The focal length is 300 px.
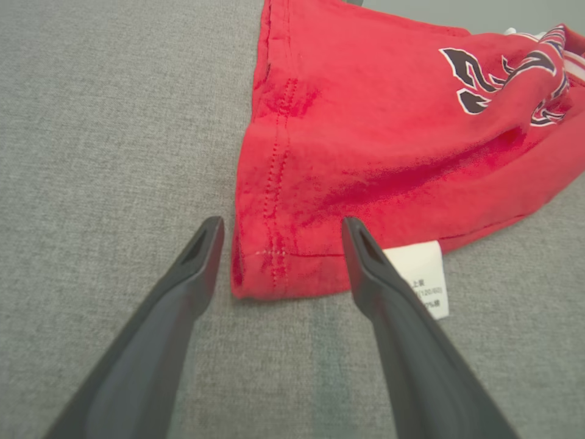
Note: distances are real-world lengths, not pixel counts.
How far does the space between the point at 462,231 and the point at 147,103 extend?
16.7cm

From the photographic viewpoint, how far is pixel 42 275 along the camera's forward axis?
9.9 cm

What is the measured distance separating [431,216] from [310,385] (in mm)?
86

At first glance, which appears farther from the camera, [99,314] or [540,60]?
[540,60]

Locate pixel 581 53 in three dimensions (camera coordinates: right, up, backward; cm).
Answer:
(28.9, 16.6, -29.0)

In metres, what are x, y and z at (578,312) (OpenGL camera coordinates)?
(0.139, -0.045, -0.147)

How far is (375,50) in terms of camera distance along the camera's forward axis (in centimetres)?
23.7

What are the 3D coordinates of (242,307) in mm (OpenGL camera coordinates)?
(-19, -33, -112)

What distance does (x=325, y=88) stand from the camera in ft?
0.605

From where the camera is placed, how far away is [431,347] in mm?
64

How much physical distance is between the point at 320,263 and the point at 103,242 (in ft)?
0.279

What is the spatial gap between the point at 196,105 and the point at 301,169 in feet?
0.271

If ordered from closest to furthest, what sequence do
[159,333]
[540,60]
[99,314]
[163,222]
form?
[159,333], [99,314], [163,222], [540,60]

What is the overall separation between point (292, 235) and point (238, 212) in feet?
0.075

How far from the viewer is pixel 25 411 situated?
82 millimetres

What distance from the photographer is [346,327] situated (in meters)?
0.118

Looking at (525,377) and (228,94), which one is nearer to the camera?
(525,377)

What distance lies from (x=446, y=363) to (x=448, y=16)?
840 mm

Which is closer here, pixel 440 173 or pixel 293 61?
pixel 440 173

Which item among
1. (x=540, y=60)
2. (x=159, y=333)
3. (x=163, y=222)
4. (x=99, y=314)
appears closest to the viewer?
(x=159, y=333)

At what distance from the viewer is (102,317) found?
9.9 centimetres

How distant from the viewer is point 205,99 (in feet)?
0.533

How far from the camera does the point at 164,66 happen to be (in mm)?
171
